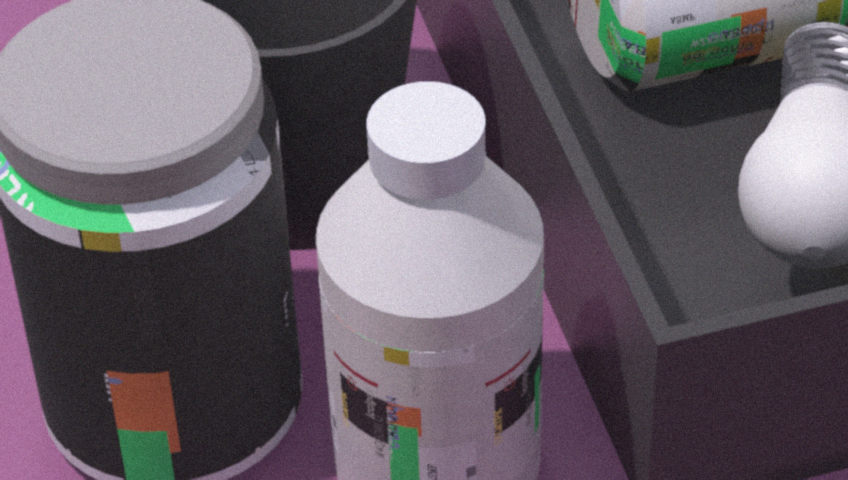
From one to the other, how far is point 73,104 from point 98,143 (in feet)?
0.055

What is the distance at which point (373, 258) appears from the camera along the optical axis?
2.054ft

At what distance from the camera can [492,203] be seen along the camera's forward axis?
0.627 metres

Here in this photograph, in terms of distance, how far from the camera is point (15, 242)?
2.123 feet

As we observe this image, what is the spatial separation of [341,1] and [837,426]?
212mm

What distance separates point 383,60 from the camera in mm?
720

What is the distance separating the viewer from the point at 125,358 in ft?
2.154

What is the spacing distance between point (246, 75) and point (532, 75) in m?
0.115

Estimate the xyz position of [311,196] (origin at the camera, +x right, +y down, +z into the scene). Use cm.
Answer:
(-3.5, -1.3, 75.1)

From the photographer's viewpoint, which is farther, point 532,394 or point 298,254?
point 298,254

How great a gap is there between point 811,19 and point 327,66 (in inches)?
6.76

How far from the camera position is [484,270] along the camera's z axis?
626 mm

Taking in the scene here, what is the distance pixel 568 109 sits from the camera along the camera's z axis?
810mm

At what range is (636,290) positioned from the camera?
65.5 cm

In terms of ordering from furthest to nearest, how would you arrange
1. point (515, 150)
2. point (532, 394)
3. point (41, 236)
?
1. point (515, 150)
2. point (532, 394)
3. point (41, 236)

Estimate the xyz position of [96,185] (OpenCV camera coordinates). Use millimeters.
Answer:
(-83, -14, 614)

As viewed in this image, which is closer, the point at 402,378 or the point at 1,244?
the point at 402,378
